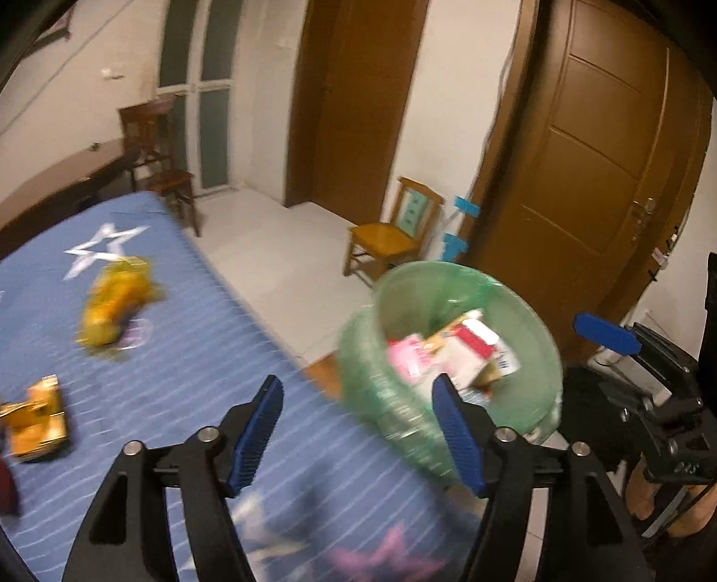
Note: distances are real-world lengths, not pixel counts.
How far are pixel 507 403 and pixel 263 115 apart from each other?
2250 millimetres

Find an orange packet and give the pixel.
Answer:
[37,420]

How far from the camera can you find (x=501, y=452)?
2.43 inches

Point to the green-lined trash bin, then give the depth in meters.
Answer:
(535, 374), 0.279 meters

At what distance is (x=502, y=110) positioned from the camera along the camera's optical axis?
814 mm

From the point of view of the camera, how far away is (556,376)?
240mm

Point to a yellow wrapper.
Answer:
(115, 305)

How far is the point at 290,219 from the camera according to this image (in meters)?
1.84

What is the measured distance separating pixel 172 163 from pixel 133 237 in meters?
1.69

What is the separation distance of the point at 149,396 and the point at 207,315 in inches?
3.63

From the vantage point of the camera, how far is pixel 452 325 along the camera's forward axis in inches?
14.78

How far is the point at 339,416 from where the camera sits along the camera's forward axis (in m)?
0.18

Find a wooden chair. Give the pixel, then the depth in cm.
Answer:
(390, 235), 128.7 cm

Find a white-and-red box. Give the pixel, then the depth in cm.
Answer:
[472,356], 27.1 cm

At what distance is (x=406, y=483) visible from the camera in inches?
5.88

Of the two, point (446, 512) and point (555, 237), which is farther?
point (555, 237)

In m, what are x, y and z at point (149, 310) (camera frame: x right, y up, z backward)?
(-0.202, -0.015, -0.213)

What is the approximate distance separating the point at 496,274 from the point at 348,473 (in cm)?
140.4

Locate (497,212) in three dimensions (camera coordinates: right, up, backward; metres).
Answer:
(0.673, 0.389, -1.201)

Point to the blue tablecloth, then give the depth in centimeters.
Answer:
[185, 360], 18.6 centimeters

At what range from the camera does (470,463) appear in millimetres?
65

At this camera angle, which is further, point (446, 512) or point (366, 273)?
point (366, 273)

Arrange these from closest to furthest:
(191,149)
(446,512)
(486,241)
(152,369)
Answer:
(446,512), (152,369), (486,241), (191,149)
